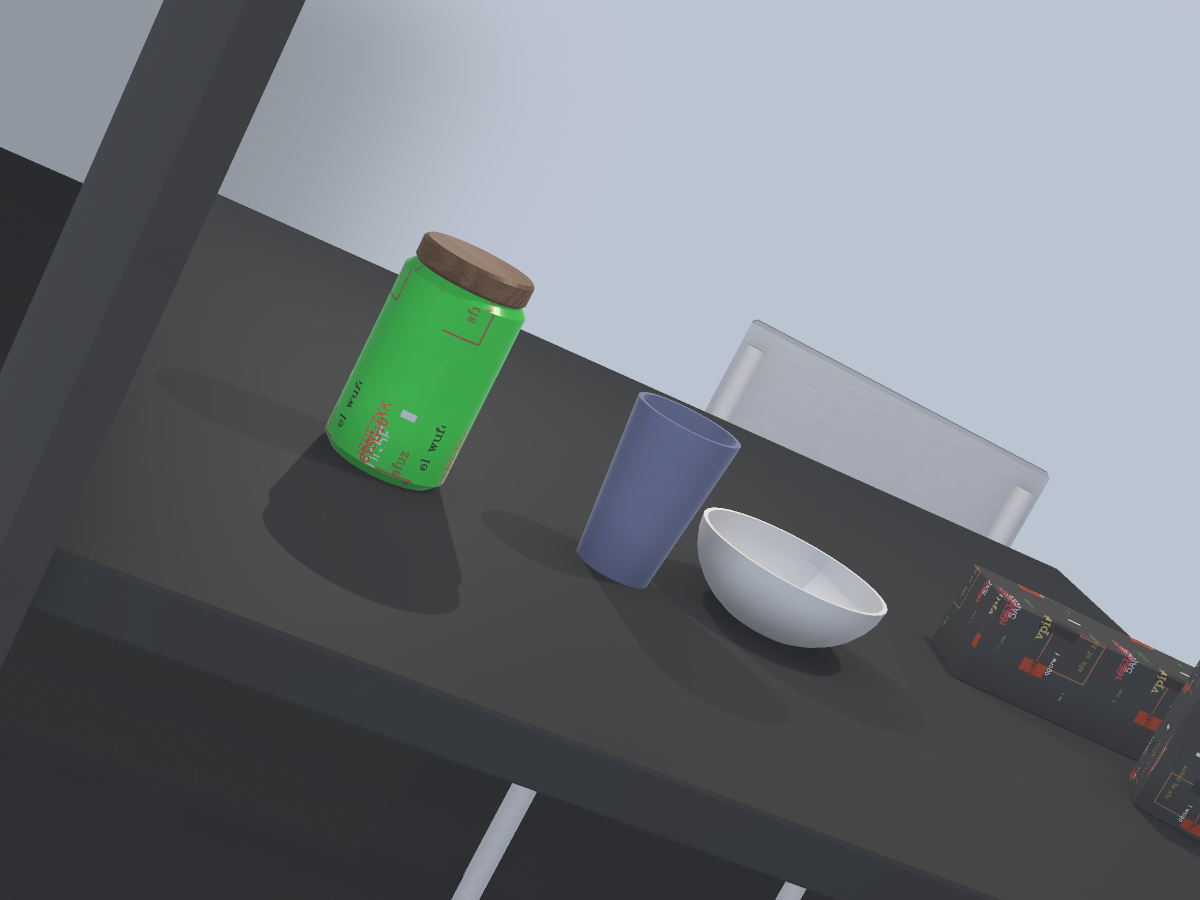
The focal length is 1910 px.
estimated depth of the bowl at (x=776, y=596): 1.138 metres.
the cup at (x=653, y=488) camera depth: 1.114 metres.
sensor-to-spot at pixel (x=913, y=468) distance: 2.403 metres.
the jar at (x=429, y=362) depth value: 1.073 metres.
the spot at pixel (x=475, y=796) → the spot at pixel (x=270, y=469) length: 1.880 metres.
the spot at pixel (x=641, y=575) → the jar at (x=429, y=362) length: 0.185 metres.
the spot at pixel (x=475, y=796) farther than the spot at pixel (x=270, y=469) by: 1.811 metres.
